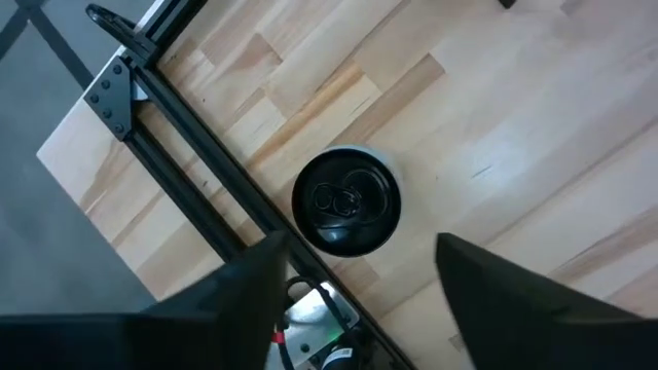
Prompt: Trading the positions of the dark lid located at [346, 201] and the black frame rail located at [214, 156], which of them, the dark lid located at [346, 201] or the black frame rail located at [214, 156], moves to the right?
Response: the black frame rail

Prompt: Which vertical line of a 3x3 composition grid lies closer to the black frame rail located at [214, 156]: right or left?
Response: left

